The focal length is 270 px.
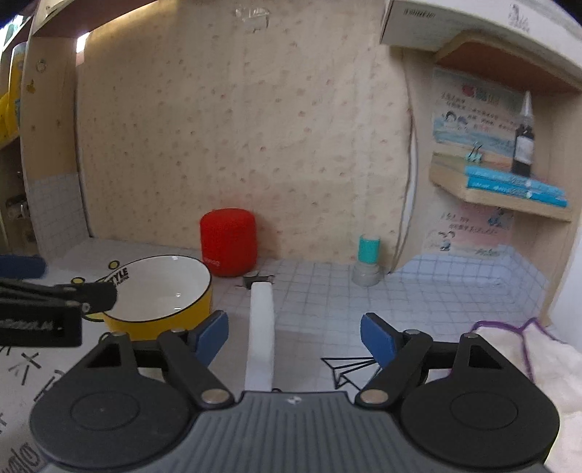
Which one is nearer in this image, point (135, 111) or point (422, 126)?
point (422, 126)

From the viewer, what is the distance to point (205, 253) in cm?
35.8

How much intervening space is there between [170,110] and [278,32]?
7.75 inches

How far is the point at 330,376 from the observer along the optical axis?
0.217 metres

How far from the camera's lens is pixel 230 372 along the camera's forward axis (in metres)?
0.216

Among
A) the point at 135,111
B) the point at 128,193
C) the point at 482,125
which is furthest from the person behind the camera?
the point at 128,193

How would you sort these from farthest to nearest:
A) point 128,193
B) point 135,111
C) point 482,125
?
point 128,193, point 135,111, point 482,125

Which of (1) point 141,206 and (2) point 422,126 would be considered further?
(1) point 141,206

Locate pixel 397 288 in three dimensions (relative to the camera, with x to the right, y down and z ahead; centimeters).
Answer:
(14.0, 4.9, 34.4)

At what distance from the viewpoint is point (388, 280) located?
0.363 m

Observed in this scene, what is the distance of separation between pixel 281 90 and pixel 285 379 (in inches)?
13.22

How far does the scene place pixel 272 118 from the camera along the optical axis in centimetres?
32.9

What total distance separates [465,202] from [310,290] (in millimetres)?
242

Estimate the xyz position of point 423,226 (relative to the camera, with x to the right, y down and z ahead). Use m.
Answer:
(0.175, -0.035, 0.335)

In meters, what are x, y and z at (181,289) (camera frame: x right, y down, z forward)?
(-0.121, 0.040, 0.270)

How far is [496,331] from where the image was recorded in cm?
21.2

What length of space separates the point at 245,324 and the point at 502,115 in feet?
1.381

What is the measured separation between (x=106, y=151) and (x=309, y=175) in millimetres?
378

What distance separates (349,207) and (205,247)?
0.206m

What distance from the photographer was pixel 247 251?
1.187 feet

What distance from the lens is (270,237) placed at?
41.1cm

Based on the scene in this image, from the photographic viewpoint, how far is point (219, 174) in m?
0.379

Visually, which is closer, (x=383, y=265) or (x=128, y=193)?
(x=383, y=265)
